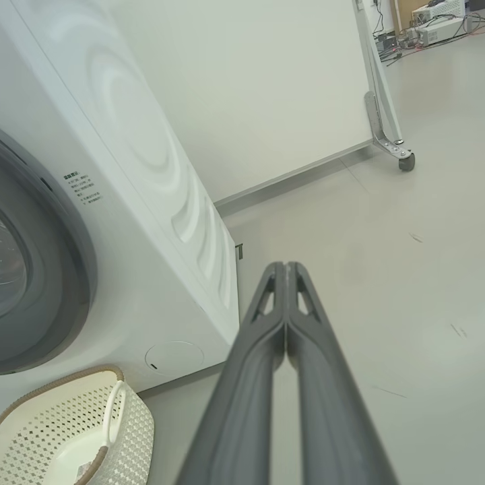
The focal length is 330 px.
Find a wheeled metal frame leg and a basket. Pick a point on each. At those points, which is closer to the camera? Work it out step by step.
Wheeled metal frame leg: at (403, 153), depth ≈ 95.5 cm
Basket: at (71, 436), depth ≈ 62.0 cm
Depths: 62.0 < 95.5
Closer: basket
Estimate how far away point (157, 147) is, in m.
0.611
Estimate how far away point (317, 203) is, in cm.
100.2
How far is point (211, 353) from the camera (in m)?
0.606
